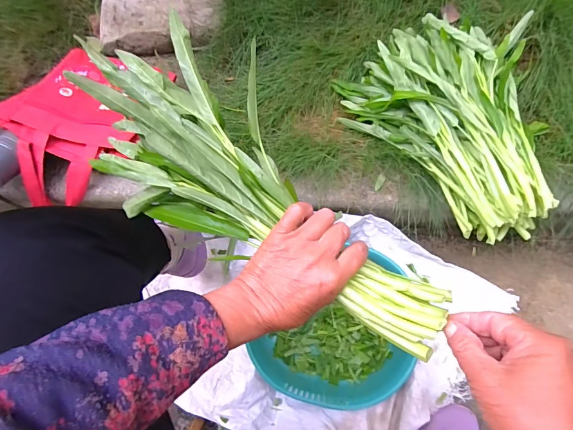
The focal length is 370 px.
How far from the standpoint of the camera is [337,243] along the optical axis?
1.059ft

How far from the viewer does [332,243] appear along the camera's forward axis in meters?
0.32

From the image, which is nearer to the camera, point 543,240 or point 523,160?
point 523,160

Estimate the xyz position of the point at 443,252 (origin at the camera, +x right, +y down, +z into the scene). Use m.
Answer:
(0.344, 0.082, 0.791)

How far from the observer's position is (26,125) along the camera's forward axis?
0.71 meters

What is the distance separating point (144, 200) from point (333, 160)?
0.38 meters

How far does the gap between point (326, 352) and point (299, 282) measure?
18.56 inches

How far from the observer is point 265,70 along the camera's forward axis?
80.6 cm

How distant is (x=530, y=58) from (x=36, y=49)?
1158 millimetres

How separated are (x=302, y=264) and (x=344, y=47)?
66.1 cm

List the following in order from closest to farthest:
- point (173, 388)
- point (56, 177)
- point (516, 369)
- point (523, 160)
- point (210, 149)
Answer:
point (516, 369), point (173, 388), point (210, 149), point (523, 160), point (56, 177)

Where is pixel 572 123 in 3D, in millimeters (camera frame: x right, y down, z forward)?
(576, -185, 732)

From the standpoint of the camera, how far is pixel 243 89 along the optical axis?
2.661 feet

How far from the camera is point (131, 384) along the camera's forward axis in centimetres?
24.5

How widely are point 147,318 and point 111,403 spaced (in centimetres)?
5.8

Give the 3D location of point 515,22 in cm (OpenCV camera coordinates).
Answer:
(49.3, -41.5, 79.0)

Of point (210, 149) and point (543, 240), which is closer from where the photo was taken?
point (210, 149)

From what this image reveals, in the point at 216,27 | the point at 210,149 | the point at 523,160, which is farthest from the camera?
the point at 216,27

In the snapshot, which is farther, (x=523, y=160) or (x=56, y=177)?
(x=56, y=177)

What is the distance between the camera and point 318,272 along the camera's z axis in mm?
304

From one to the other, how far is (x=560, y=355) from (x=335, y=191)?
0.49 metres

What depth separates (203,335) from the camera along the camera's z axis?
0.28 metres

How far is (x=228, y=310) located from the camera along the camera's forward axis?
0.29 m
